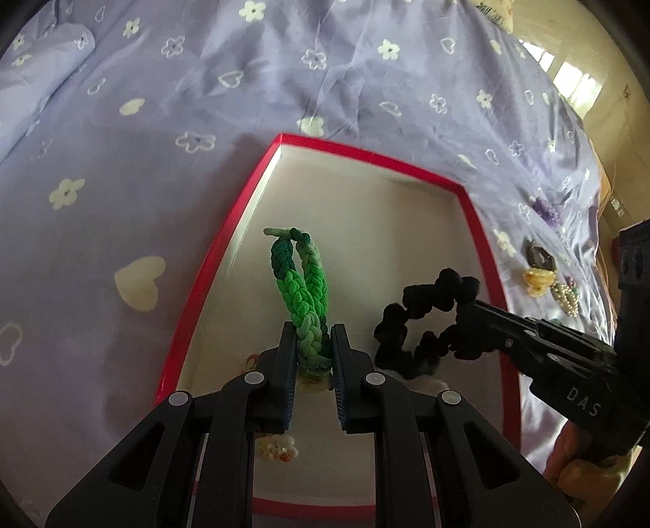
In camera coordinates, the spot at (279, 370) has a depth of 0.084 m.
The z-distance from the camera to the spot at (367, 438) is 0.115 m.
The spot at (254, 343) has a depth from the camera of 0.135 m.
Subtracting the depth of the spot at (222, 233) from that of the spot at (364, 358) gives -0.055 m.
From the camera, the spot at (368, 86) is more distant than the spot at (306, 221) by 0.129 m.
